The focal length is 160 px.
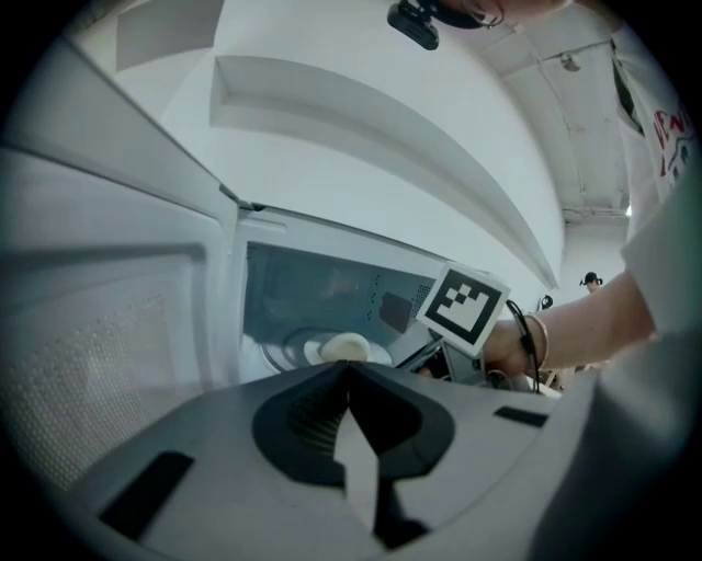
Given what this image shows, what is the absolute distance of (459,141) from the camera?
16.38 inches

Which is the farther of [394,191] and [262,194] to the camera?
[394,191]

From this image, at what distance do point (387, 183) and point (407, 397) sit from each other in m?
0.608

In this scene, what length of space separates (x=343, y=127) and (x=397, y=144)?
0.212 meters

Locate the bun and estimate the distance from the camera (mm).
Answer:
(346, 348), 244 mm

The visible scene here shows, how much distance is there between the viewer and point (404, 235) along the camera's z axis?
570 mm

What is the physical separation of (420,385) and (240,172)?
56.2cm

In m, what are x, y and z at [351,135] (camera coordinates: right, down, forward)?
(0.002, -0.485, 0.443)

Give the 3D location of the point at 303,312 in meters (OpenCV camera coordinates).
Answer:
(-0.121, 0.080, 0.407)

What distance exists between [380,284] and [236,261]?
0.342 m

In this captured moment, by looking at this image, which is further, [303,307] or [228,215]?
[303,307]

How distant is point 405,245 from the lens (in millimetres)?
186

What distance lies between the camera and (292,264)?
0.387 meters

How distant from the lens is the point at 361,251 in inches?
6.54

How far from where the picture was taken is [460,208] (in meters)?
0.667

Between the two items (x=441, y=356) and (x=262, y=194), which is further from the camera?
(x=262, y=194)

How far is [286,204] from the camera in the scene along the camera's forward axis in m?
0.417

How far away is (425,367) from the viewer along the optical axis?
0.508 ft
